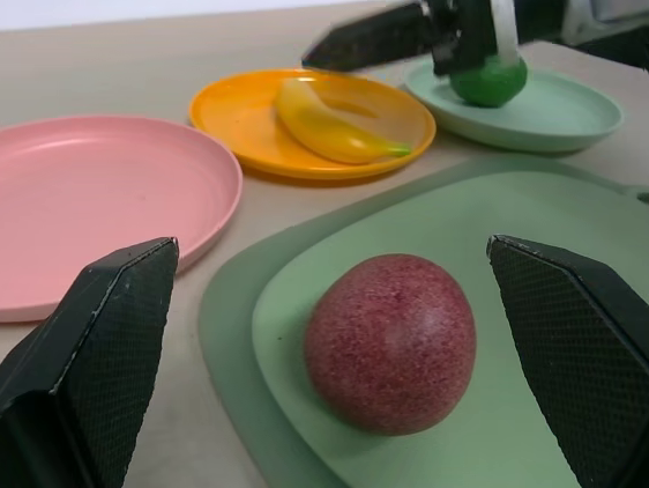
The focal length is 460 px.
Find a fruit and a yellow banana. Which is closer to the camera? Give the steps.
Fruit: at (389, 344), depth ≈ 14.3 cm
Yellow banana: at (318, 126), depth ≈ 33.3 cm
Depths: 14.3 < 33.3
Closer to the camera: fruit
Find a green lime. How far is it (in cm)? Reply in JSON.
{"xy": [490, 86], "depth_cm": 40.0}
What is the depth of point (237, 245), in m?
0.254
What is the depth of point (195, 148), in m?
0.312
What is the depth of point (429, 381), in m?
0.141
